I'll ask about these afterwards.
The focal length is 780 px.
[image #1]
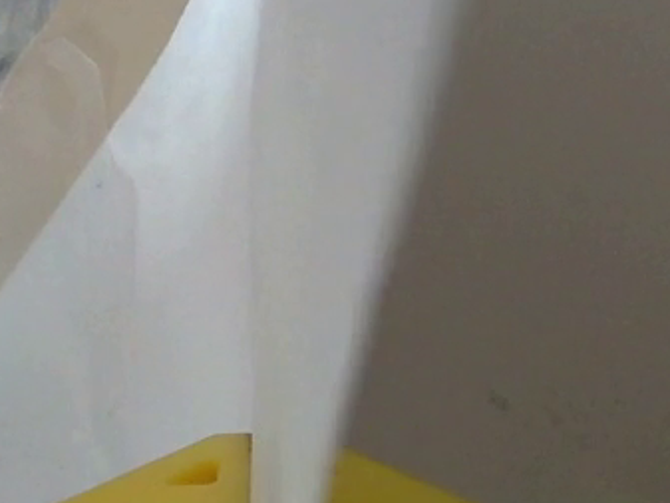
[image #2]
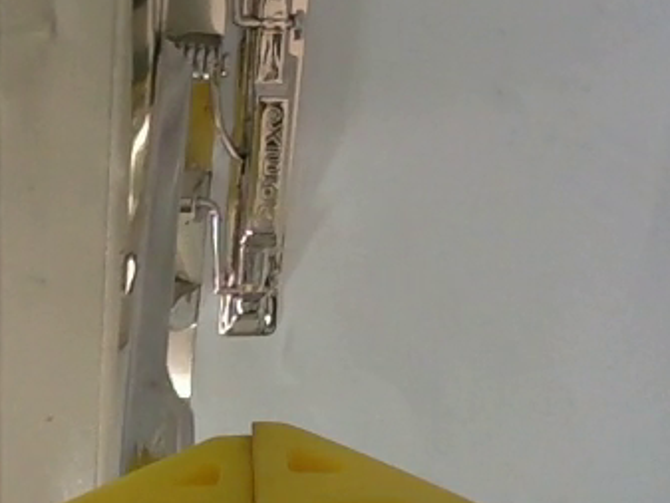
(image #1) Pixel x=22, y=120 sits 24.7cm from the camera.
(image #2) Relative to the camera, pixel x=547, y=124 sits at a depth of 15.5cm.
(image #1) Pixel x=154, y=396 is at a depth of 18.7cm.
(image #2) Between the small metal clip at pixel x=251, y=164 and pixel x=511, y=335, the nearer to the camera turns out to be the small metal clip at pixel x=251, y=164.
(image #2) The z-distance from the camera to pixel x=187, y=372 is 15.1cm.
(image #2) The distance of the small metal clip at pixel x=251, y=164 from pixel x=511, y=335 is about 7.1cm.
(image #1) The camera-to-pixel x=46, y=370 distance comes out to 20.9cm.
